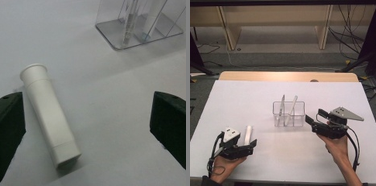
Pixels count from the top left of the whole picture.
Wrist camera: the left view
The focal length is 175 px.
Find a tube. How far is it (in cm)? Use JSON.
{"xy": [50, 114], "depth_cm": 13.9}
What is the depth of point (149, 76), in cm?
20.3
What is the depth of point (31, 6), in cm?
25.8
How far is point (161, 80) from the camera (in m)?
0.201
